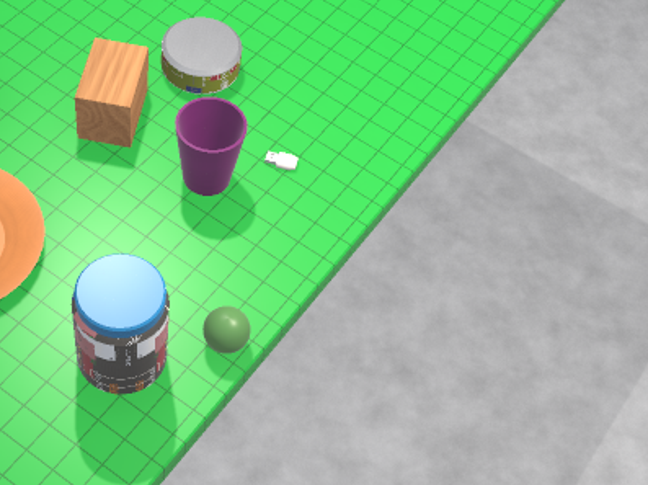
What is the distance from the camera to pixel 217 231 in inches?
40.50

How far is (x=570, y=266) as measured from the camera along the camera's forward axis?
1.926 meters

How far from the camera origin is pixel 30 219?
0.988m

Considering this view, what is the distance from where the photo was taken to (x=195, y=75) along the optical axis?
1.098 metres

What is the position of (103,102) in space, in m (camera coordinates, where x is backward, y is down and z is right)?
(-1.020, -0.136, -0.213)

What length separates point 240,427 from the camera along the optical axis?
1.651 m

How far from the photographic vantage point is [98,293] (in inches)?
33.04

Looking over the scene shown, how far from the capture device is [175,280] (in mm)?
990

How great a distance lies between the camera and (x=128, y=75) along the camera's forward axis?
3.424 feet

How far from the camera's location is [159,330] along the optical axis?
85.2 centimetres
